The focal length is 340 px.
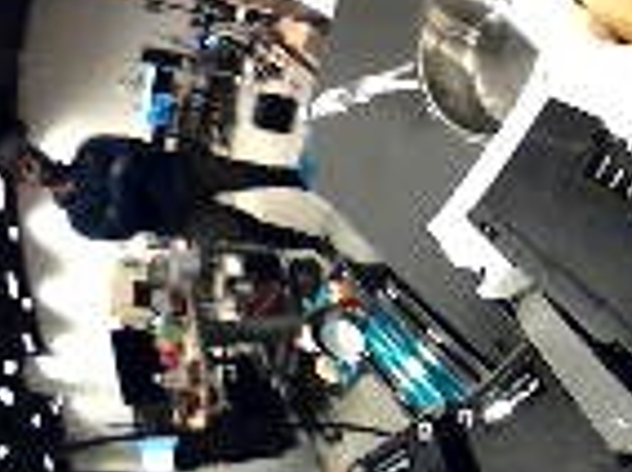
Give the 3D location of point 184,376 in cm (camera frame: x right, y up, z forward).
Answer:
(-70.8, -78.9, 187.5)

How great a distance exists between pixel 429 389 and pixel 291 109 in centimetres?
261.5

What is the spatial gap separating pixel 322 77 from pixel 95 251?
248.70 inches

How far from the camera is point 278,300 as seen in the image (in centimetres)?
305.8

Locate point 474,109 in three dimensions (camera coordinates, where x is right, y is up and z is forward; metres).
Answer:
(0.150, 0.114, 0.288)

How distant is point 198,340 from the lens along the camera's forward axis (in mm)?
1687

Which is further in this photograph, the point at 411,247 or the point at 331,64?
the point at 331,64

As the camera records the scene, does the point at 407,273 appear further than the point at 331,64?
No

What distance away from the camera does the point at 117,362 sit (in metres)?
1.936

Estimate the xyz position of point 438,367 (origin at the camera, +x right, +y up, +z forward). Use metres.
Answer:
(0.170, -0.203, 0.501)

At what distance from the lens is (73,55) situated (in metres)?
4.677

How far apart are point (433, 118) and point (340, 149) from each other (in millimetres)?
210

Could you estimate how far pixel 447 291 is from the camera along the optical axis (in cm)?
37.4

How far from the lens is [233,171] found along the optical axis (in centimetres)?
179.8

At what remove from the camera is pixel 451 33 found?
0.286m

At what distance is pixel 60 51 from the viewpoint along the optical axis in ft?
14.957

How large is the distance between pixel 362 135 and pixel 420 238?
19.0 cm

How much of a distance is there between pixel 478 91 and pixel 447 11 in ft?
0.295

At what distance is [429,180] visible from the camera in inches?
15.28

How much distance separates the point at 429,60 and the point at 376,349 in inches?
19.31
